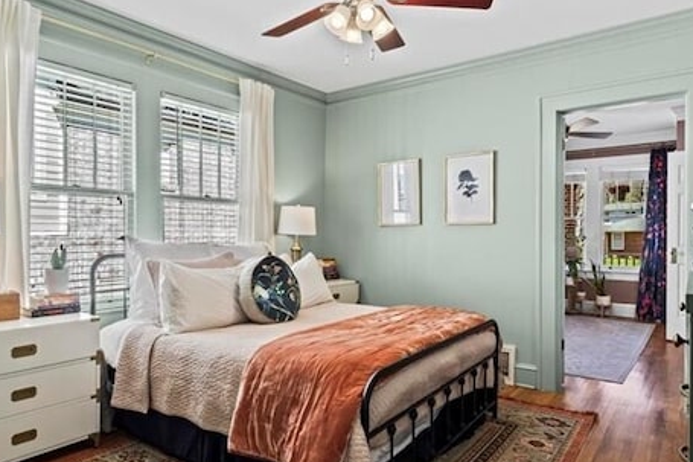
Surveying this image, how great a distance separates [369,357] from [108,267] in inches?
88.7

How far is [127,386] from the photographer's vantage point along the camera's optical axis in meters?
2.76

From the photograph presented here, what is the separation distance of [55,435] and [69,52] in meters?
2.32

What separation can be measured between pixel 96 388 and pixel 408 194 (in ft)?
9.63

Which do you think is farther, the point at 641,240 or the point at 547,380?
the point at 641,240

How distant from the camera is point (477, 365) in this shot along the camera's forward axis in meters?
2.81

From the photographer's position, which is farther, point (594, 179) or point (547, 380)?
point (594, 179)

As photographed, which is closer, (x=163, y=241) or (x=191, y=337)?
(x=191, y=337)

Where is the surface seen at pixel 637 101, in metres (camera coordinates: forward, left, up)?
(3.40, -2.11, 0.94)

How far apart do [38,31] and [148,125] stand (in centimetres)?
85

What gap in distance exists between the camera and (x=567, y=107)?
144 inches

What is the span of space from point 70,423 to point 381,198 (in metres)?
3.08

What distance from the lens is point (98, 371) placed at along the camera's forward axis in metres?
2.82

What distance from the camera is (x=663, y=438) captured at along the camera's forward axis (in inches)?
108

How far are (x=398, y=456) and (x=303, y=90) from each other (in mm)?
3751

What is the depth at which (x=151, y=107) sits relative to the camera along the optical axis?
12.0 ft

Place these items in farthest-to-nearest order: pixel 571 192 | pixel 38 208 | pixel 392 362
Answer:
1. pixel 571 192
2. pixel 38 208
3. pixel 392 362

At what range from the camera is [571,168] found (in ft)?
25.1

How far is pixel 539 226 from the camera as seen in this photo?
148 inches

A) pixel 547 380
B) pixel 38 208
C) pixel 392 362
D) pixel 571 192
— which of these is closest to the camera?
pixel 392 362

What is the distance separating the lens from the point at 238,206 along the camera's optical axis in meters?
4.28

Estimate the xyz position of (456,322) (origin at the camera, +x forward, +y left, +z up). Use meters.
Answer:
(2.82, -0.66, -0.55)

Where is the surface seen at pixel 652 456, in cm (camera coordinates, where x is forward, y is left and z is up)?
(252, -169, -125)
